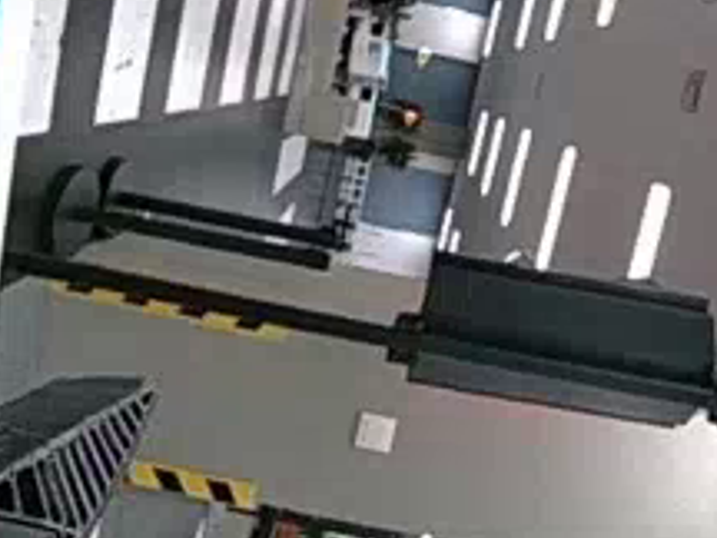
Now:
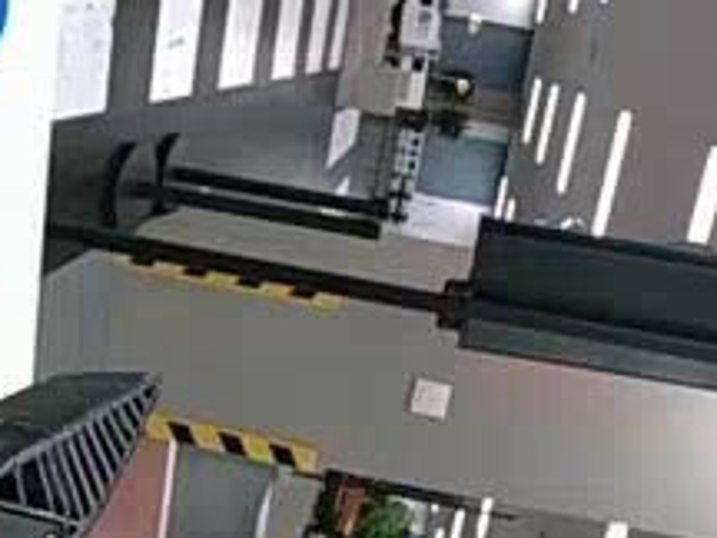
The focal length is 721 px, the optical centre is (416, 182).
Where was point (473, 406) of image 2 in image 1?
[419, 442]
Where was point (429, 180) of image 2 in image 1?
[375, 210]
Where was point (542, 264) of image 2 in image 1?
[494, 298]
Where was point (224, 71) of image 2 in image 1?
[171, 95]
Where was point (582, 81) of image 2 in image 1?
[528, 115]
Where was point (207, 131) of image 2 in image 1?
[152, 155]
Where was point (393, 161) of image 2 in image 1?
[338, 189]
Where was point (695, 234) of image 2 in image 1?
[637, 268]
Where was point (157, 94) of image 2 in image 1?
[102, 117]
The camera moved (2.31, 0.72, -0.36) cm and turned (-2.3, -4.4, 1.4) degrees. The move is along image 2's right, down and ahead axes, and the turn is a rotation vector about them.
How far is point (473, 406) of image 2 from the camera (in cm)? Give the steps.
In image 1: (419, 442)
Lens distortion: small
Corrected for the turn = (419, 442) rotated by (2.3, 4.4, -1.4) degrees = (480, 410)
Parallax in x = 480 - 473 = 7 px, too small to triangulate
Depth by eye ≈ 232.8 cm
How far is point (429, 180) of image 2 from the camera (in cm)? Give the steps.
In image 1: (375, 210)
Lens distortion: small
Corrected for the turn = (375, 210) rotated by (2.3, 4.4, -1.4) degrees = (431, 181)
Parallax in x = 431 - 429 = 2 px, too small to triangulate
Depth by eye ≈ 1040.4 cm
